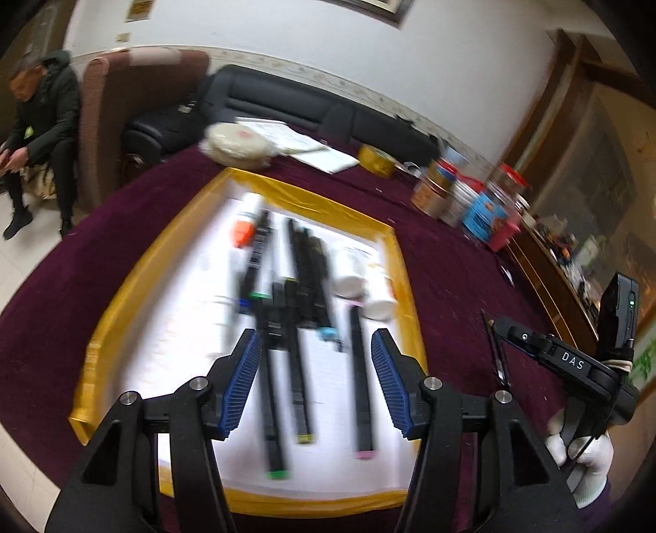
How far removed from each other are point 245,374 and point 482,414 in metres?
0.088

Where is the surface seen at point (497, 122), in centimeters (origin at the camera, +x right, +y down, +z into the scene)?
(139.6, -112.7, 131.8)

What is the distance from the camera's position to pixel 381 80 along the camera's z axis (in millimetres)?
1316

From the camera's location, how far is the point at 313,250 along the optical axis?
27.5 cm

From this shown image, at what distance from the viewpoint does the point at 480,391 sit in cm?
23.7

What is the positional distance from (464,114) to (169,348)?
81.61 inches

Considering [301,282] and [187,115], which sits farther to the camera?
[187,115]

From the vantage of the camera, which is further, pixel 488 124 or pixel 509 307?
pixel 488 124

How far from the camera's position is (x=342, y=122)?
134.0 centimetres

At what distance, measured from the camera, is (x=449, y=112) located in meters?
1.378

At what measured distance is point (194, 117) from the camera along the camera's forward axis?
3.801ft

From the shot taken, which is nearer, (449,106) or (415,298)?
(415,298)

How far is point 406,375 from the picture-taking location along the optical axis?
81mm

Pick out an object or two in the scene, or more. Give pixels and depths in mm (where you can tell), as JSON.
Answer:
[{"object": "pink-tipped marker", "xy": [361, 381], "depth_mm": 188}, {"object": "tape roll", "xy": [375, 160], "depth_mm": 609}, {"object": "gold-rimmed tray", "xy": [394, 242], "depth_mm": 308}, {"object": "man", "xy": [37, 123]}]

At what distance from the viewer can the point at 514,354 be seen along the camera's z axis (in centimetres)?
31.9

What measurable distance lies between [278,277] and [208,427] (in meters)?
0.187

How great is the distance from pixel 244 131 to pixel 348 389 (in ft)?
1.350

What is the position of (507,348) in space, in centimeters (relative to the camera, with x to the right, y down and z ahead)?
(32.5, 13.4, 32.1)
